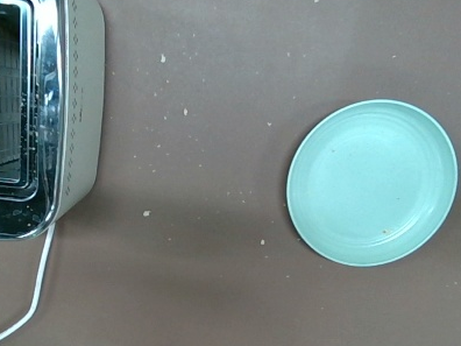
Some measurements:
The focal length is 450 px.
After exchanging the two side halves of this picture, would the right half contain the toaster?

Yes

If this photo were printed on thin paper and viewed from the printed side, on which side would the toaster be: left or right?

Left

